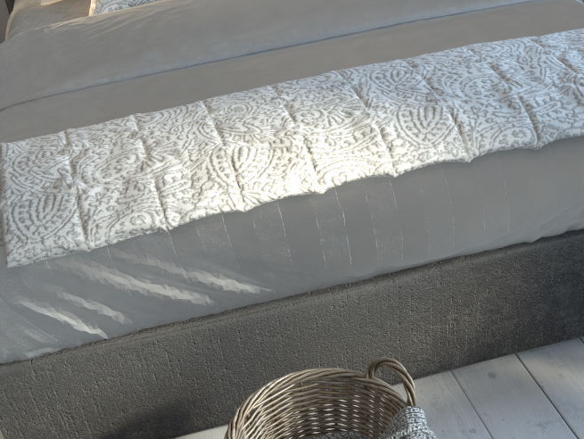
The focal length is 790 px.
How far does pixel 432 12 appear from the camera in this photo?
211 cm

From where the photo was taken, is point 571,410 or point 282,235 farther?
point 571,410

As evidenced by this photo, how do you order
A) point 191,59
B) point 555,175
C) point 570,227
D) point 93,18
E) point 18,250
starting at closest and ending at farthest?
point 18,250
point 555,175
point 570,227
point 191,59
point 93,18

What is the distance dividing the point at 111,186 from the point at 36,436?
53 cm

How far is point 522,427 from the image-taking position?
1.60m

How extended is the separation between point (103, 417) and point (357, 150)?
0.72 metres

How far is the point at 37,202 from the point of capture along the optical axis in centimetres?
140

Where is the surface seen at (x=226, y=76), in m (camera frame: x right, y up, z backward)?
(-0.15, 0.34, -1.89)

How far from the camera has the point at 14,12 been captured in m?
2.71

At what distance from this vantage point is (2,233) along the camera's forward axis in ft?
4.57

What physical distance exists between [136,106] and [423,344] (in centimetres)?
83

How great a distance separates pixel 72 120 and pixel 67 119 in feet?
0.06

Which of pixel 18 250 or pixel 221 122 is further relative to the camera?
pixel 221 122

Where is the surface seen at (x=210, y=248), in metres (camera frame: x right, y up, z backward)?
(-0.14, -0.05, -1.41)

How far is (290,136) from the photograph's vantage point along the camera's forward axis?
4.86 feet

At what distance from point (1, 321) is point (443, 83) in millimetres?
954

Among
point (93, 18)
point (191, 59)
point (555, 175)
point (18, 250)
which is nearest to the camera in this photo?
point (18, 250)

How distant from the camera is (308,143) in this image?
1466 millimetres

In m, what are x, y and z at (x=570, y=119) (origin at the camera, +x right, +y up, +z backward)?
(0.52, 0.19, -1.50)

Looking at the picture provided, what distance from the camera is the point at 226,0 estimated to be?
220 centimetres

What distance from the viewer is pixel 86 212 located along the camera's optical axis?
54.4 inches

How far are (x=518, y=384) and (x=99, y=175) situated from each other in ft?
3.23

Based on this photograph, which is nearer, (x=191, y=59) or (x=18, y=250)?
(x=18, y=250)
